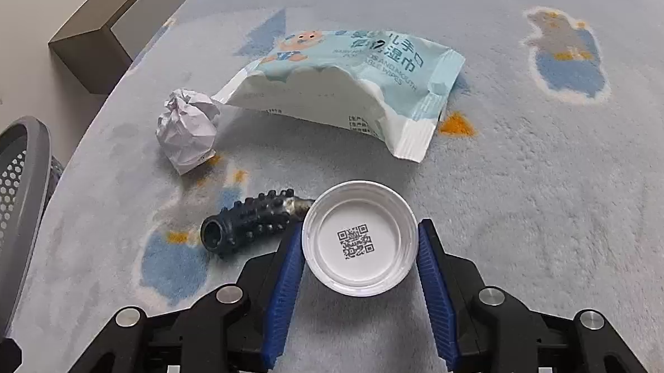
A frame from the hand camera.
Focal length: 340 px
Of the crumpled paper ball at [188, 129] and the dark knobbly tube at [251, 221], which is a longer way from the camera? I think the crumpled paper ball.
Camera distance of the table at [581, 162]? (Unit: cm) About 13.9 cm.
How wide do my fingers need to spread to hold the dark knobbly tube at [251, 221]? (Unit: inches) That'd be about 0.8 in.
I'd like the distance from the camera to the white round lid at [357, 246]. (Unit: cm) Roughly 12.0 cm.
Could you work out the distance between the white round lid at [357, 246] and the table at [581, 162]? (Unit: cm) About 11.2 cm.
